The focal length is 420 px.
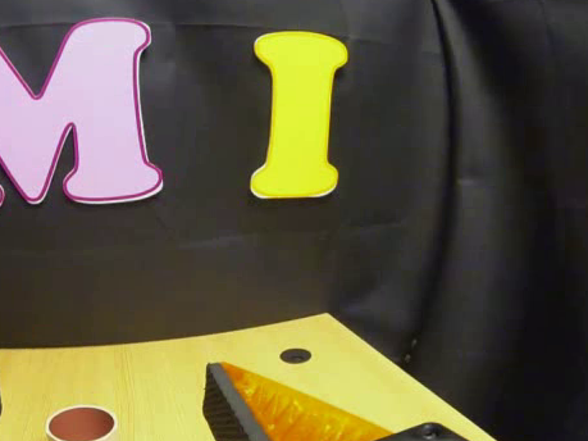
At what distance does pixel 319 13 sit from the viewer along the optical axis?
650mm

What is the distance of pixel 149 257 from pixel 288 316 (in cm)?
32.8

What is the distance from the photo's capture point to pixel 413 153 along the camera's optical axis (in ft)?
2.73

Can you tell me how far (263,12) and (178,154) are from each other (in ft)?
0.99

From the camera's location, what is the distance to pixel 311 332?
769 mm

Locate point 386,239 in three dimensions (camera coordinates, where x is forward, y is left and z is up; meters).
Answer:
(0.858, -0.200, -0.045)

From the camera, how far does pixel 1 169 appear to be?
46.9 cm

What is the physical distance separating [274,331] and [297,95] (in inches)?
18.85

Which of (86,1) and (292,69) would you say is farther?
(292,69)

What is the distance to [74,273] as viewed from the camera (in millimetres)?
582

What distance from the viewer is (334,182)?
29.50 inches

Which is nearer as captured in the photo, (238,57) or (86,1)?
(86,1)

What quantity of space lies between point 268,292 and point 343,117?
38.1cm

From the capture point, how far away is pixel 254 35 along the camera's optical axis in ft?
1.97

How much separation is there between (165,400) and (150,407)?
0.085ft

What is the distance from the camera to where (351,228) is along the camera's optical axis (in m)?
0.80

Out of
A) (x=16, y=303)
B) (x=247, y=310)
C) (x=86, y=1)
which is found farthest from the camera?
(x=247, y=310)

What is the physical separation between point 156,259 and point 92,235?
0.381 feet

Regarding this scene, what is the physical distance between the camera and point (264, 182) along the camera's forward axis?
679mm

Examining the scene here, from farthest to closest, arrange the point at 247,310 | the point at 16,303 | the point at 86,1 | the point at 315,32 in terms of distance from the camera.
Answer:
the point at 247,310
the point at 315,32
the point at 16,303
the point at 86,1

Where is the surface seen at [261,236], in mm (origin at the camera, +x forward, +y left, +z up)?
(716, 55, -31)

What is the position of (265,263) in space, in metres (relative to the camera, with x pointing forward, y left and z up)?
(0.740, 0.048, -0.085)

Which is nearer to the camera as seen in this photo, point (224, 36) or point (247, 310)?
point (224, 36)
